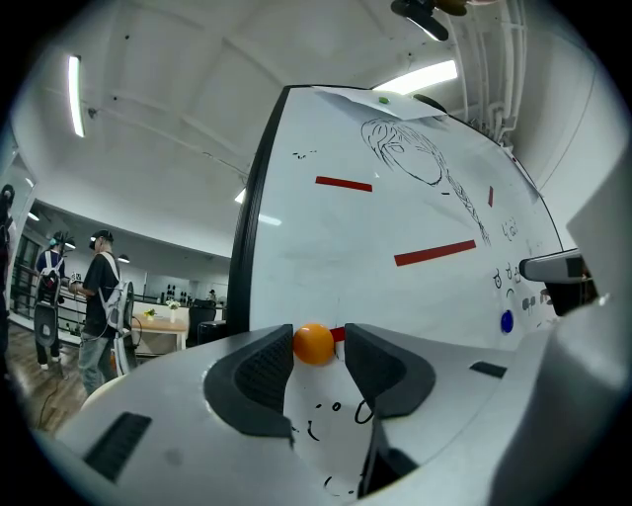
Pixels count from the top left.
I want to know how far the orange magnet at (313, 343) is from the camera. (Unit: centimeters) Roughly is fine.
11 centimeters
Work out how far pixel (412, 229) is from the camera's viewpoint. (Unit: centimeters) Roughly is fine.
14 centimeters
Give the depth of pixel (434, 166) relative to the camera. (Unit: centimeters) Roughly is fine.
18 centimeters
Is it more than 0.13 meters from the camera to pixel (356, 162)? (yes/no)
yes
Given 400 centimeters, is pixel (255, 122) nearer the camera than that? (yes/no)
yes
